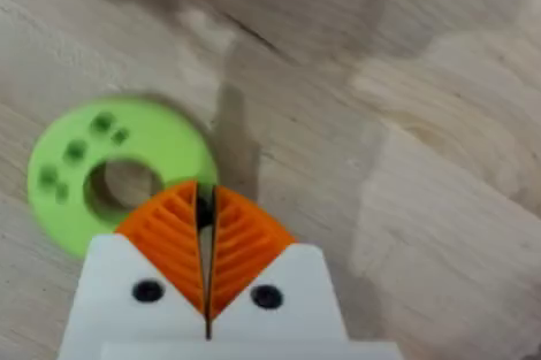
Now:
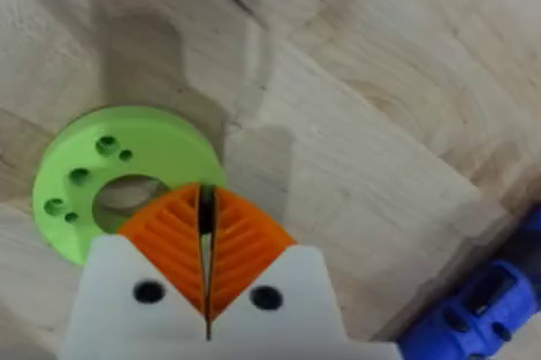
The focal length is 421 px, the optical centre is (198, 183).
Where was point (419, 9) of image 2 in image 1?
[452, 38]
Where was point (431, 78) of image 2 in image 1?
[479, 109]
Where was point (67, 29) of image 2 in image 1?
[116, 70]
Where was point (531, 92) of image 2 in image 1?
out of view
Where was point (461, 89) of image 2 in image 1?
[520, 120]
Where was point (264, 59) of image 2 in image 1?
[291, 92]
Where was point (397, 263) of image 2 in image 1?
[478, 329]
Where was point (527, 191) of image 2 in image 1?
out of view
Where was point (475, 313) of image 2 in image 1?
out of view
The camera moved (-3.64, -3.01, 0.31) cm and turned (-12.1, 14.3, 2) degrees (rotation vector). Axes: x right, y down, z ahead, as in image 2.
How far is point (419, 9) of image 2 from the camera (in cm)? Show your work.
Same point in image 1: (452, 38)
Lens distortion: small
Without the rotation = (452, 38) rotated by (12.1, -14.3, -2) degrees = (335, -55)
Disparity in x = 335 - 419 = -84 px
Pixels from centre = 335 - 198 = 137 px
Depth = (focal length * move right - pixels from centre * move ahead) / disparity = (421 * (-3.64) - 137 * 0.31) / (-84) = (-1532.44 - 42.47) / (-84) = -1574.91 / (-84) = 18.7 cm
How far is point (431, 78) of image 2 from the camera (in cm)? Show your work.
Same point in image 1: (479, 109)
Lens distortion: small
Without the rotation = (479, 109) rotated by (12.1, -14.3, -2) degrees = (354, 20)
Disparity in x = 354 - 431 = -77 px
Pixels from centre = 354 - 198 = 156 px
Depth = (focal length * move right - pixels from centre * move ahead) / disparity = (421 * (-3.64) - 156 * 0.31) / (-77) = (-1532.44 - 48.36) / (-77) = -1580.8 / (-77) = 20.5 cm
